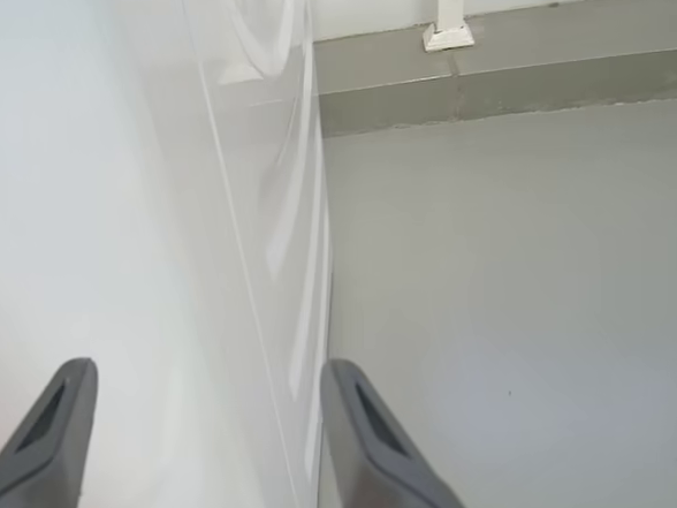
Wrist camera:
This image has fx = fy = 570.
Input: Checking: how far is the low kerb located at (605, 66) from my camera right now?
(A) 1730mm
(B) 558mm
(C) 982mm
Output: (C) 982mm
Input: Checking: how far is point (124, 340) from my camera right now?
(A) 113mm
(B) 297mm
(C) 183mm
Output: (C) 183mm
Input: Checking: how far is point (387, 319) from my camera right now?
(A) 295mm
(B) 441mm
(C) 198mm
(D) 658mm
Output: (D) 658mm
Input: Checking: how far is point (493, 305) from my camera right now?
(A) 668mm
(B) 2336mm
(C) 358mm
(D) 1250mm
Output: (A) 668mm
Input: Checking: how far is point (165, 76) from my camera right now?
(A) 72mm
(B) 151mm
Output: (B) 151mm
